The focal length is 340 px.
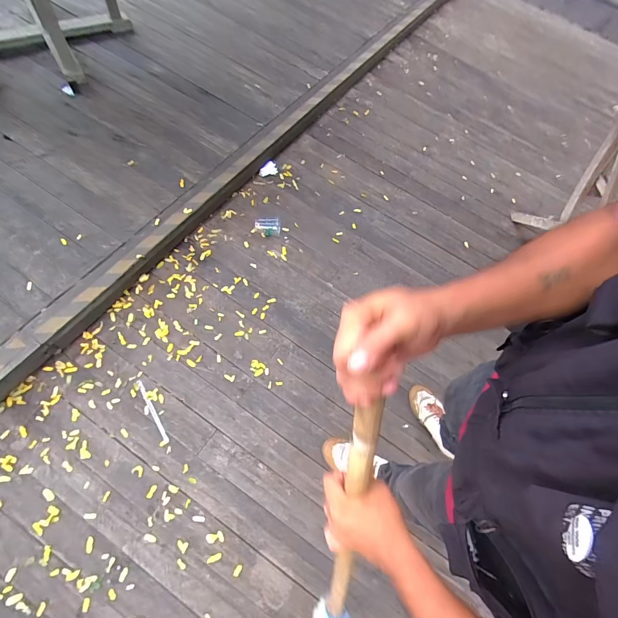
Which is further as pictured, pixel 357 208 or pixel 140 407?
pixel 357 208

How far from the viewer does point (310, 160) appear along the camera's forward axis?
1.703 meters

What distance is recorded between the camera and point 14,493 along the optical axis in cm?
102.9

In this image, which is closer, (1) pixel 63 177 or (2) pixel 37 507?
(2) pixel 37 507

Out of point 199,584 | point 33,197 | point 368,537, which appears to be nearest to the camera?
point 368,537

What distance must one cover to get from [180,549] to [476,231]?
1765 mm

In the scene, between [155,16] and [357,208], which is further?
[155,16]

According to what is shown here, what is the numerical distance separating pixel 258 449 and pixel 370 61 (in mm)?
2222

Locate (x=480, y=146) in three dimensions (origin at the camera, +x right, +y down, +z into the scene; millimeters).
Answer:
(938, -890, 1873)

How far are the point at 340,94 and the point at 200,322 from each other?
4.929 ft

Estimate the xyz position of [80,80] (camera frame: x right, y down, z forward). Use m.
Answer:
(-1.099, -1.099, 1.649)

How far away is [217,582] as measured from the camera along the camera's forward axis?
3.222ft

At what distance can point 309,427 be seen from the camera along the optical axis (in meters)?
1.196

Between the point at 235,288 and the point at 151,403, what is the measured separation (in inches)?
20.33

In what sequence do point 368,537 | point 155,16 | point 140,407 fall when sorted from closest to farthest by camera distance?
point 368,537 < point 140,407 < point 155,16

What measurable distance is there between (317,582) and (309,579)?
0.024 metres

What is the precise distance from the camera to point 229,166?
149.4 centimetres

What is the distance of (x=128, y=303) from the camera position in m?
1.303

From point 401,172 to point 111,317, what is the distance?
4.874 feet

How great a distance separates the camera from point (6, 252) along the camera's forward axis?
1.226 m

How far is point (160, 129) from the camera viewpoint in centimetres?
156.5

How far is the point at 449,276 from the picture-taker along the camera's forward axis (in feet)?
5.074

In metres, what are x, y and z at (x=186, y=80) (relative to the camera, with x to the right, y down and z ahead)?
(-0.616, -1.149, 1.723)
